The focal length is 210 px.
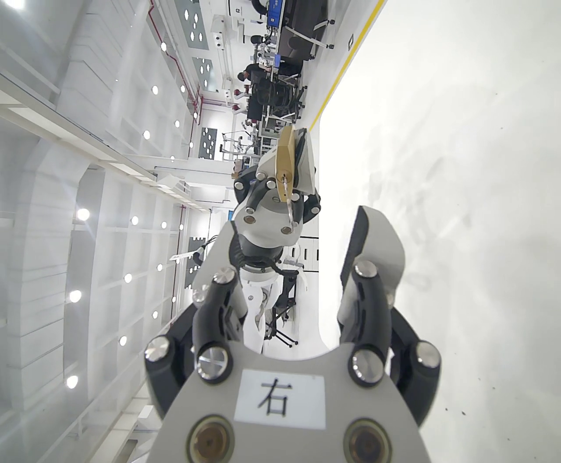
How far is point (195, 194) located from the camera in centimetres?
656.1

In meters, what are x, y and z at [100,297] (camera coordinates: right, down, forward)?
(-4.015, 1.610, 4.198)

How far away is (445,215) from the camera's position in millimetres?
225

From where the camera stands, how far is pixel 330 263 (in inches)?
20.89

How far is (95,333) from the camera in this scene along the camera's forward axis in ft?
13.399

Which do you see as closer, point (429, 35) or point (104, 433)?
point (429, 35)

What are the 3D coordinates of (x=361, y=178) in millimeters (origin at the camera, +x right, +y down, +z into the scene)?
(137, -80, 392)

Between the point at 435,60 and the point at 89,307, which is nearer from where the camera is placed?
the point at 435,60

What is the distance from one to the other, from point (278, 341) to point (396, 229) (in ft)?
14.213

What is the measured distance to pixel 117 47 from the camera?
3.381m

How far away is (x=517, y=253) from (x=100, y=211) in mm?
5570

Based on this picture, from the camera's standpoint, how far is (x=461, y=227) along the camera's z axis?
20.7 centimetres

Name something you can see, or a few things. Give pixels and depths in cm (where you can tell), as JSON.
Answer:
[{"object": "brass padlock", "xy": [283, 151], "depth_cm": 18.7}, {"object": "key", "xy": [287, 203]}]

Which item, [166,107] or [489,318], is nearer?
[489,318]

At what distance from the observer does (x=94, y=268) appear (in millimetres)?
3985

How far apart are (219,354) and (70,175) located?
4904mm

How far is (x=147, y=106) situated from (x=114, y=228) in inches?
119.86

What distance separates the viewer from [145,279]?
224.47 inches
